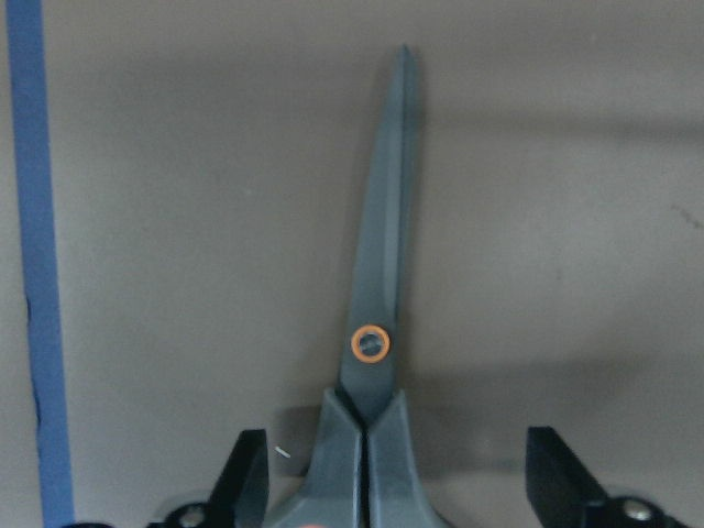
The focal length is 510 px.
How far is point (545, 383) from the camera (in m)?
0.153
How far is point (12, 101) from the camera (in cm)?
14.3
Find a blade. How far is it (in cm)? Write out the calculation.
Location: (367, 384)
Endpoints: (360, 232), (405, 236)
Apparent span = √((405 − 360)² + (236 − 232)²) = 45 px
True span ≈ 1.3 cm
Distance = focal length × true span / apparent span = 510 × 1.3 / 45 = 14.7 cm
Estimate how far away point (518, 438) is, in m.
0.155
